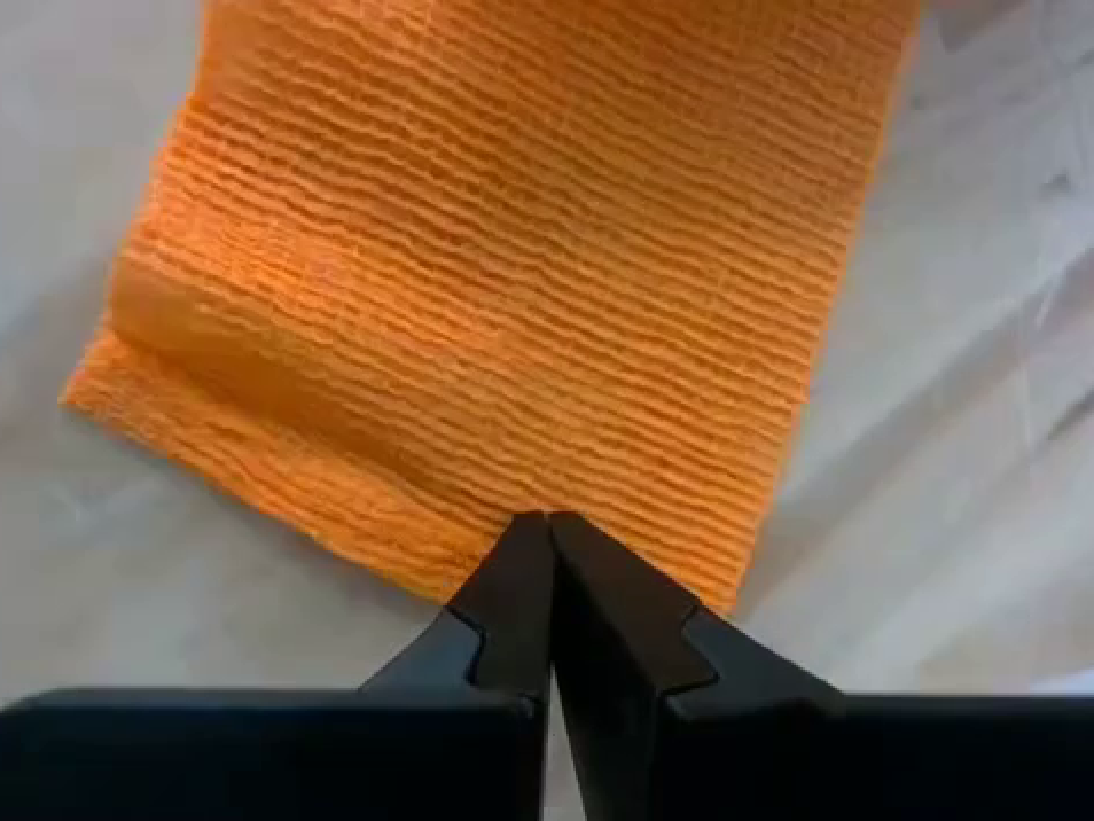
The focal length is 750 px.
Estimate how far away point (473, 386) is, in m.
0.105
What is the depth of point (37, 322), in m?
0.094
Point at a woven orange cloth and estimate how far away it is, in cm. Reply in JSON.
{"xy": [482, 262], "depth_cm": 10.6}
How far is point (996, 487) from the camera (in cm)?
13.7
